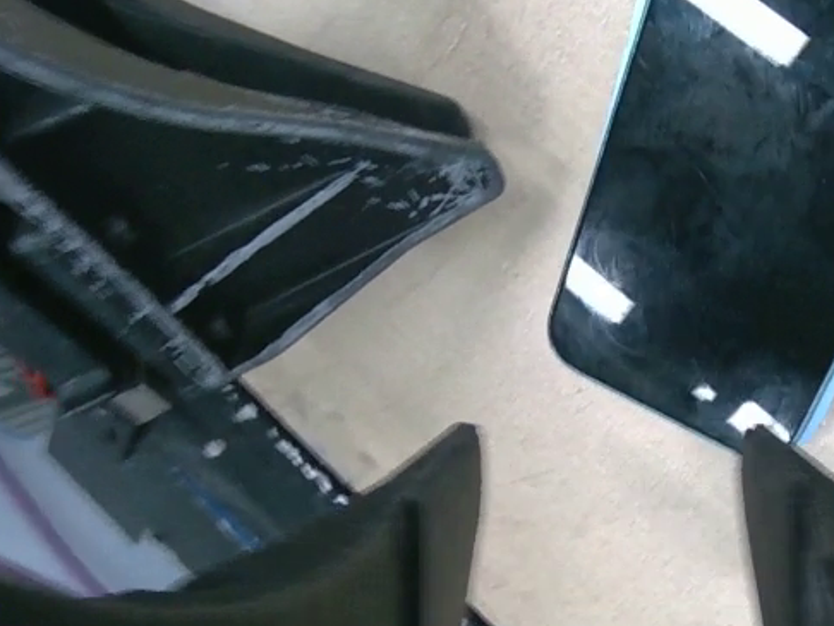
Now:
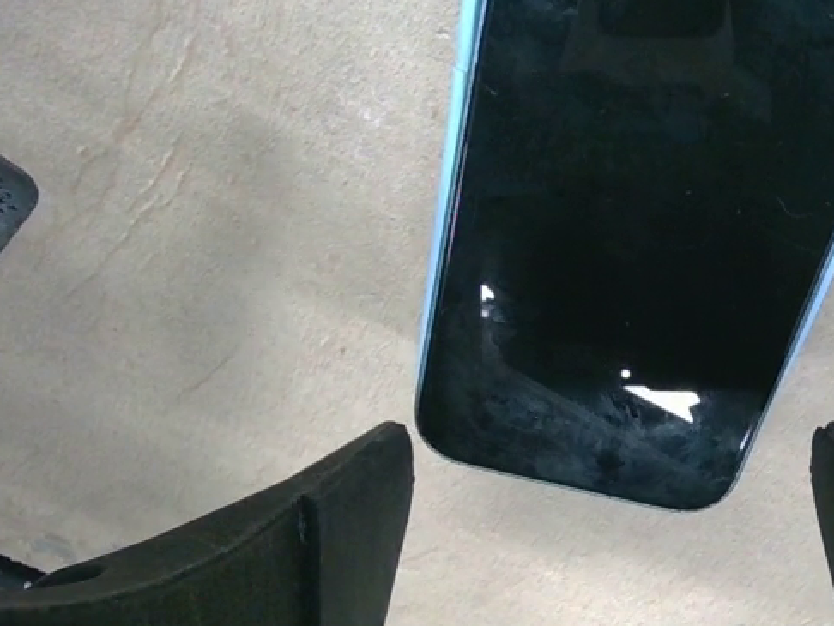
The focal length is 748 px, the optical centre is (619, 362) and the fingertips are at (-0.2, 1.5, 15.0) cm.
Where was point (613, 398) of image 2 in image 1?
[701, 334]
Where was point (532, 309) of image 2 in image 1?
[649, 248]
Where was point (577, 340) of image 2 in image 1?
[680, 279]
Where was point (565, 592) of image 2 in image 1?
[650, 542]
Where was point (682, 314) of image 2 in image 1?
[768, 269]
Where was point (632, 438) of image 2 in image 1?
[714, 377]
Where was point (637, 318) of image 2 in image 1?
[730, 265]
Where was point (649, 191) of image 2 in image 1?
[752, 156]
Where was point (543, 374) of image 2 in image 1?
[649, 304]
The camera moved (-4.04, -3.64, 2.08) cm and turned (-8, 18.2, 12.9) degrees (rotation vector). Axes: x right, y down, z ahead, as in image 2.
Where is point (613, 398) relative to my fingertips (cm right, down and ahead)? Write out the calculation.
Match in image 1: (701, 334)
Lens distortion: small
Without the rotation = (701, 334) rotated by (8, -18.2, -12.9) degrees = (441, 236)
Shift in x = 441 - 613 = -172 px
Pixels from centre = 441 - 619 = -178 px
Depth = (focal length * move right - pixels from centre * move ahead) / shift = (748 * (-4.04) - (-178) * 2.08) / (-172) = (-3021.92 - (-370.24)) / (-172) = -2651.68 / (-172) = 15.4 cm
Right of the camera = (x - centre x) * depth / focal length = (613 - 619) * 15.4 / 748 = -0.1 cm
Down from the camera = (y - centre y) * depth / focal length = (398 - 362) * 15.4 / 748 = 0.7 cm
From the fingertips = (right, down, depth) - fingertips = (-0.1, 0.7, 15.4) - (-0.2, 1.5, 15.0) = (0.1, -0.8, 0.4) cm
Would closing now pinch that exact spot? maybe
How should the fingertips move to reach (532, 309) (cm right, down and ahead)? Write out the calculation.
Match in image 1: (649, 248)
Lens distortion: small
Without the rotation = (649, 248) rotated by (8, -18.2, -12.9) degrees = (363, 154)
Shift in x = 363 - 532 = -169 px
Pixels from centre = 363 - 619 = -256 px
Depth = (focal length * move right - pixels from centre * move ahead) / shift = (748 * (-4.04) - (-256) * 2.08) / (-169) = (-3021.92 - (-532.48)) / (-169) = -2489.44 / (-169) = 14.7 cm
Right of the camera = (x - centre x) * depth / focal length = (532 - 619) * 14.7 / 748 = -1.7 cm
Down from the camera = (y - centre y) * depth / focal length = (309 - 362) * 14.7 / 748 = -1.0 cm
From the fingertips = (right, down, depth) - fingertips = (-1.7, -1.0, 14.7) - (-0.2, 1.5, 15.0) = (-1.5, -2.5, -0.3) cm
Would closing now pinch that exact spot? no
